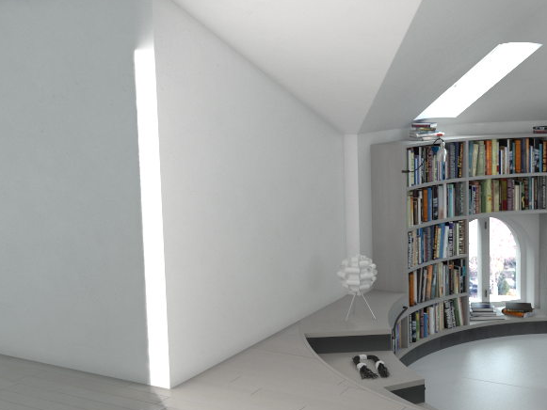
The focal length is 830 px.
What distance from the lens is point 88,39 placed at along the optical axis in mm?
5458

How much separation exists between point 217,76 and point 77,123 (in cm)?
100

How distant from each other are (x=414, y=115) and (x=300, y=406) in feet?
11.8

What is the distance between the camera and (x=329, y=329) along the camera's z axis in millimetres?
6675

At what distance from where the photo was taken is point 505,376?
7450 millimetres

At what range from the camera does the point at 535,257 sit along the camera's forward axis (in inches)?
348

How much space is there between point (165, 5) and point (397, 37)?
149 cm

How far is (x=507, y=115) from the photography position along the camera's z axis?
8472 mm

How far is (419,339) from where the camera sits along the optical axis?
26.2 ft

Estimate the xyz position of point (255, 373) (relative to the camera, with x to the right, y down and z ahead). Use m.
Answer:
(-0.12, 1.15, 5.75)

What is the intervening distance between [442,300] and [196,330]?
3265 millimetres

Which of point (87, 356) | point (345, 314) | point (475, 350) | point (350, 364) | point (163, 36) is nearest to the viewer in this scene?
point (163, 36)

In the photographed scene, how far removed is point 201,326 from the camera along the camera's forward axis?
5.79 metres

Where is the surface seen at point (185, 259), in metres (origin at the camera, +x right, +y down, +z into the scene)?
(-0.58, 0.36, 5.59)

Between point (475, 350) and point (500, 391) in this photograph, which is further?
point (475, 350)

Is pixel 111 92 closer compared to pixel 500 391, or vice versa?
pixel 111 92

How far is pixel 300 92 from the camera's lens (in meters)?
6.60

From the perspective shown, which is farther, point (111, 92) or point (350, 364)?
point (350, 364)

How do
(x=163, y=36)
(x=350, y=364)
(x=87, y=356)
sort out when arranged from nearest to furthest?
(x=163, y=36), (x=87, y=356), (x=350, y=364)

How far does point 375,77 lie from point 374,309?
85.7 inches

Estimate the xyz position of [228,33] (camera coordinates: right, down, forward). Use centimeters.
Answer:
(-31, -118, 569)

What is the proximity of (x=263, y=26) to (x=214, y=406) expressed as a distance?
245 cm

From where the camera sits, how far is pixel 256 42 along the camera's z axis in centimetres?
576
